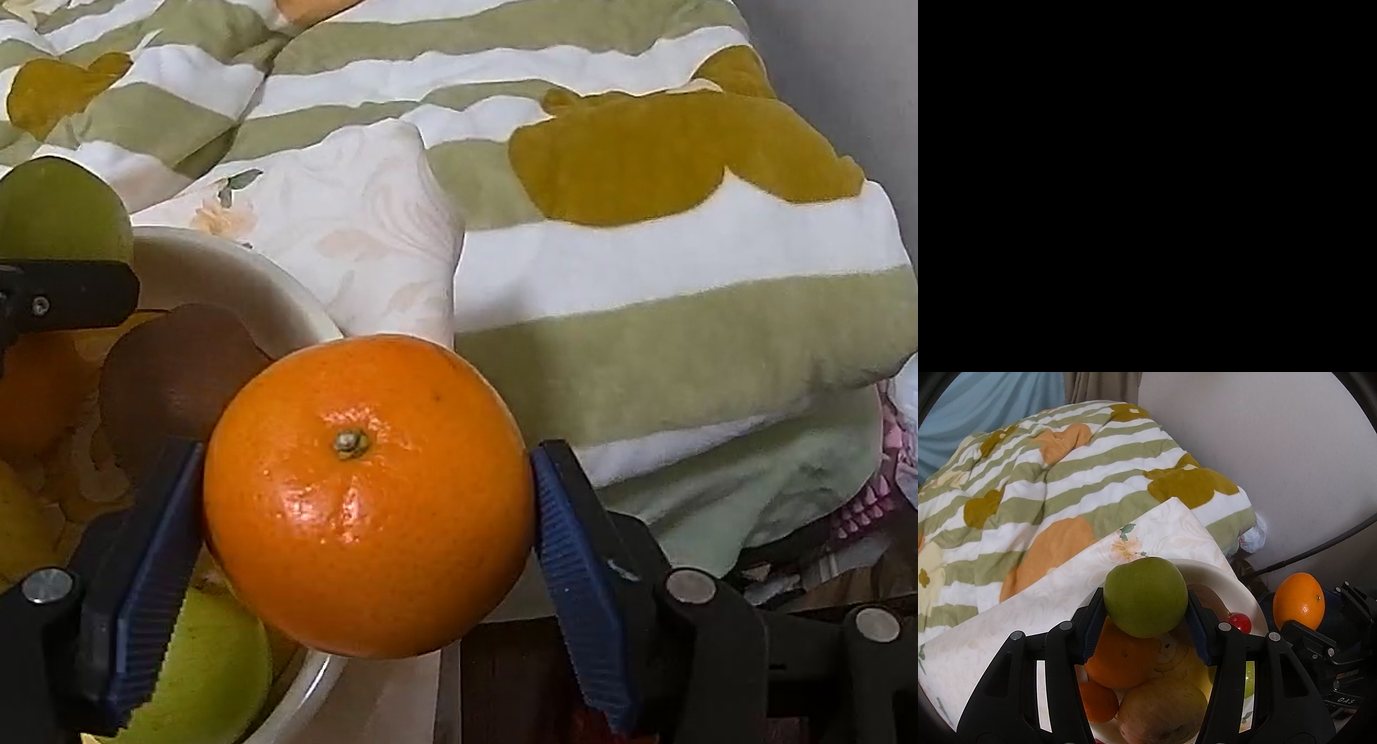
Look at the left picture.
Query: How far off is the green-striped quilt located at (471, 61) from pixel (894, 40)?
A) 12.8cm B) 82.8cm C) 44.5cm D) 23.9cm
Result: C
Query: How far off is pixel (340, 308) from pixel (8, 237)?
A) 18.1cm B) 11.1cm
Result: B
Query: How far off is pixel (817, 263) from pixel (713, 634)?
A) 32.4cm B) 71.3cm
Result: A
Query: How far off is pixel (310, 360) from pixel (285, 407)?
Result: 1.0cm
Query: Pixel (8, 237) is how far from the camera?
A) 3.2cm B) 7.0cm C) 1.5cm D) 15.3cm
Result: D
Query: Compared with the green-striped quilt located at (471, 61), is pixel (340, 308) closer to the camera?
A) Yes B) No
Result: A
